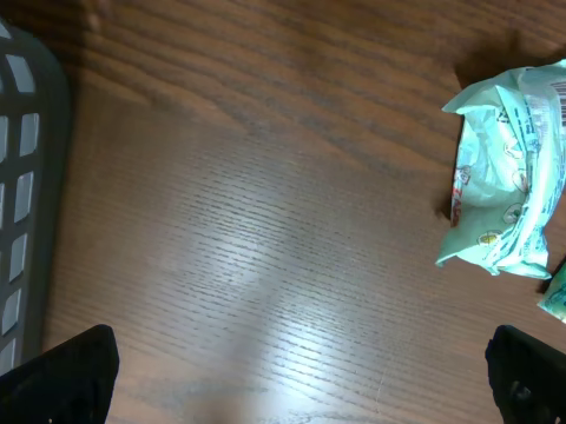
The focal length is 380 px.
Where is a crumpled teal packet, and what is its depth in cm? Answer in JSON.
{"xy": [515, 165], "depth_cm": 19.2}
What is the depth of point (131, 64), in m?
0.227
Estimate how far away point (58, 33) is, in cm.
22.4
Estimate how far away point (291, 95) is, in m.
0.226
